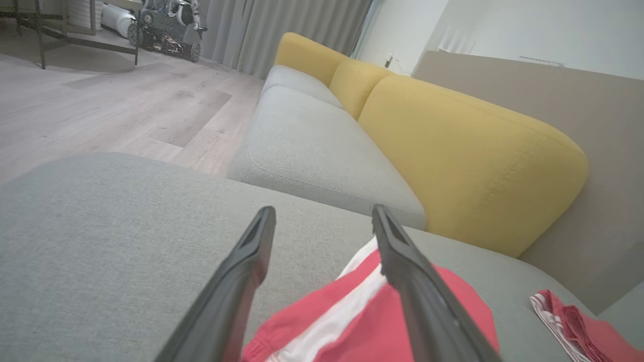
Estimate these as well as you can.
greater camera distance (the spot at (446, 180), the spot at (237, 231)) ... The spot at (446, 180)
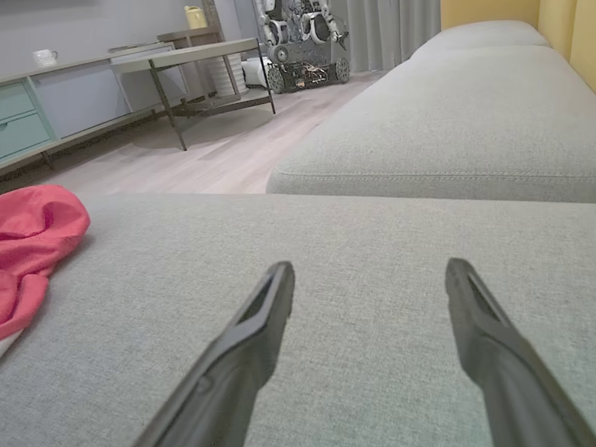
greater camera distance (the spot at (147, 356), the spot at (66, 5)) ... The spot at (66, 5)
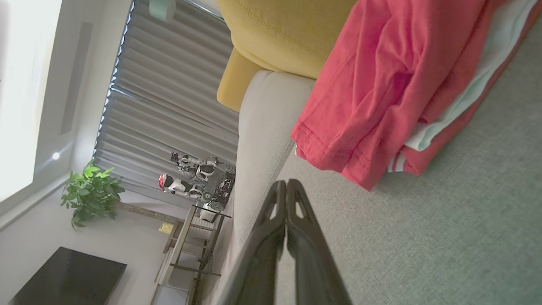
greater camera distance (the spot at (98, 288), the garment located at (392, 75)) ... The spot at (98, 288)
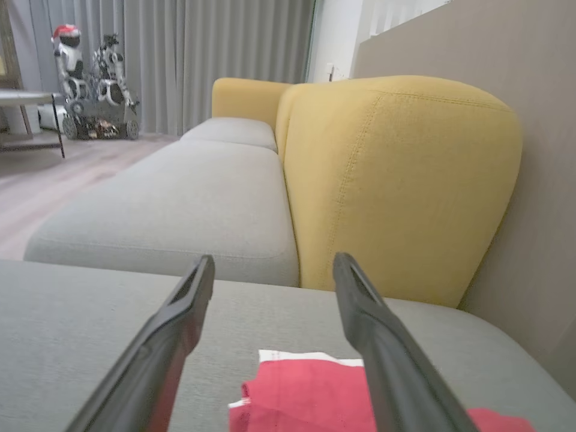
greater camera distance (the garment located at (305, 390), the spot at (398, 247)) ... The spot at (398, 247)
